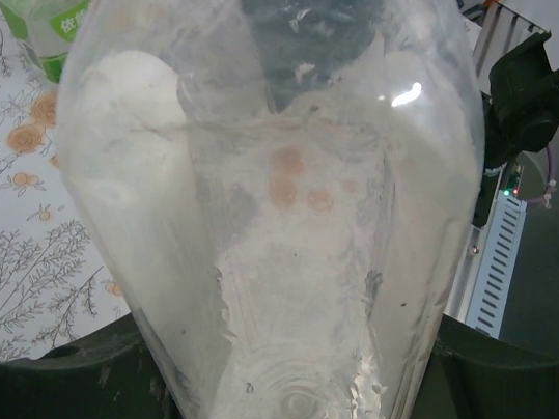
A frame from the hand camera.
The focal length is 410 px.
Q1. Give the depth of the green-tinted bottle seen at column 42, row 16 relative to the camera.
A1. The range from the camera to the green-tinted bottle seen at column 42, row 16 is 33.2 centimeters.

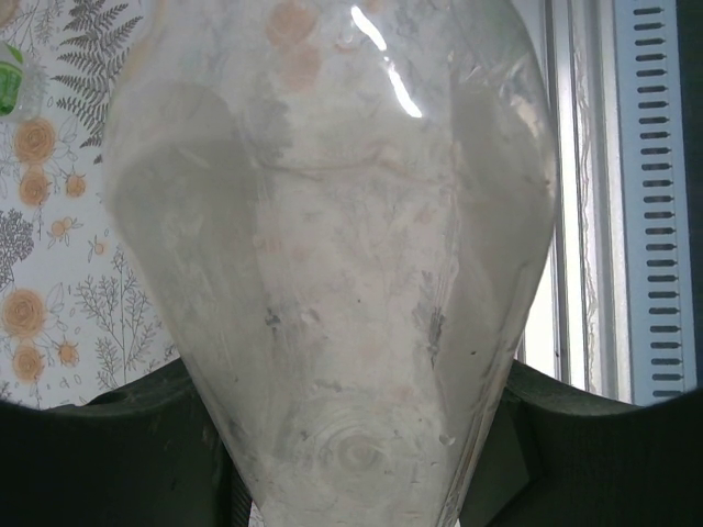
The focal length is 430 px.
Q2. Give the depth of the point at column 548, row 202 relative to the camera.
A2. The range from the camera to the point at column 548, row 202 is 30.7 centimeters.

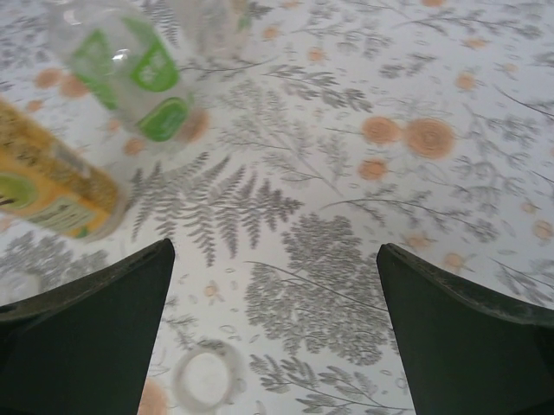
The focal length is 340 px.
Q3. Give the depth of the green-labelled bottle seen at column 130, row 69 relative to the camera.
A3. The range from the camera to the green-labelled bottle seen at column 130, row 69 is 22.6 centimeters.

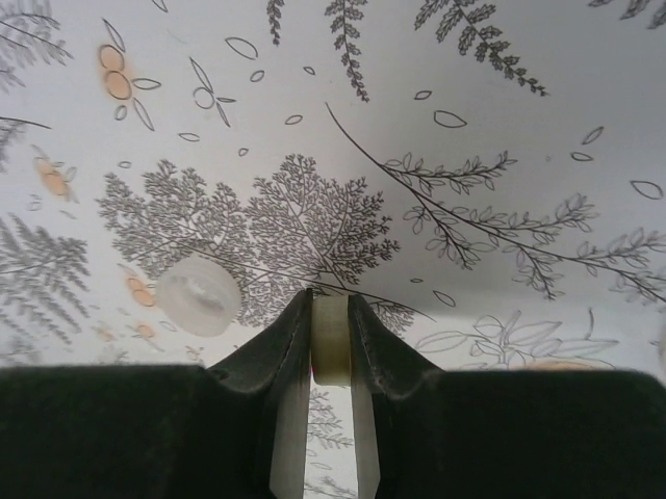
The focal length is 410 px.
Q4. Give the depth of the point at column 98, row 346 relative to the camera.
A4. The range from the camera to the point at column 98, row 346 is 22.6 centimeters.

